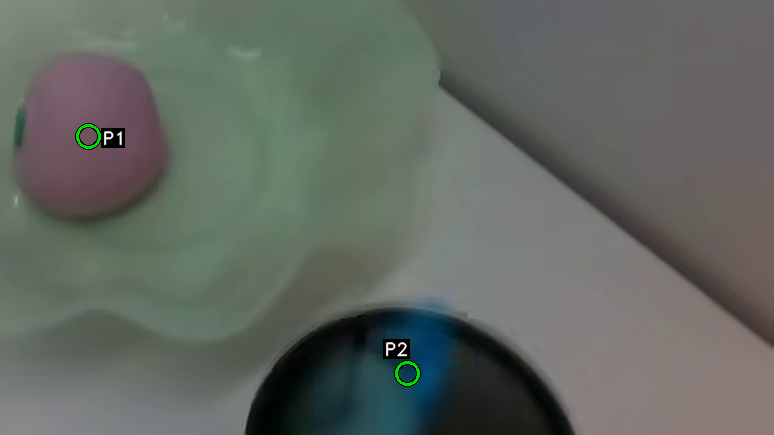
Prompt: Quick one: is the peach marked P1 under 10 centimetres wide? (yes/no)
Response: Yes

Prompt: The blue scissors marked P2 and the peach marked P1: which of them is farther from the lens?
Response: The peach

